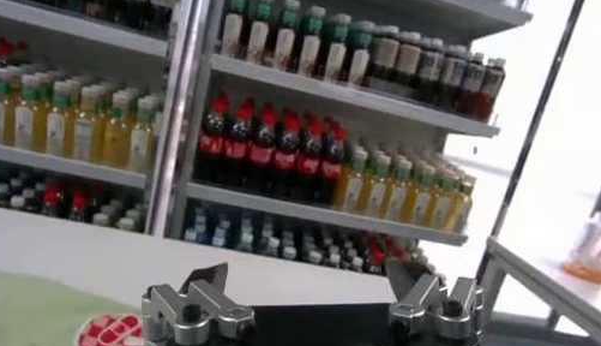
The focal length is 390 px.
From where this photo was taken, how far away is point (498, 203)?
It's 1825 mm away.
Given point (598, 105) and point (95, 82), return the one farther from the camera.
I'd go with point (598, 105).
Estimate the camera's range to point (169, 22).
Roughly 1069 mm.
